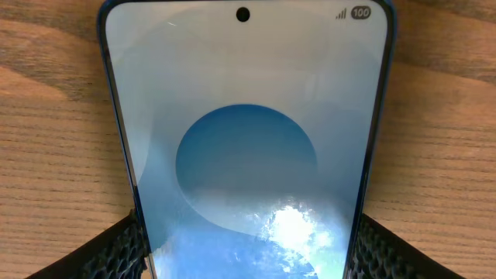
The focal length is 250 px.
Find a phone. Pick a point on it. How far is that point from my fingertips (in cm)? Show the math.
Where the fingertips would meet: pixel (247, 229), depth ≈ 9.5 cm
Phone: pixel (246, 78), depth ≈ 6.8 cm
Forward = object depth - fingertip depth = 6.8 - 9.5 = -2.7 cm
Right of the fingertips ≈ 0.0 cm
Down from the fingertips ≈ -5.0 cm
Total distance = √(forward² + right² + down²) = √((-2.7)² + 0.0² + (-5.0)²) = 5.7 cm
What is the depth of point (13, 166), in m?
0.088
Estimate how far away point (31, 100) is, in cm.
7.9
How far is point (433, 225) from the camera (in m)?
0.096
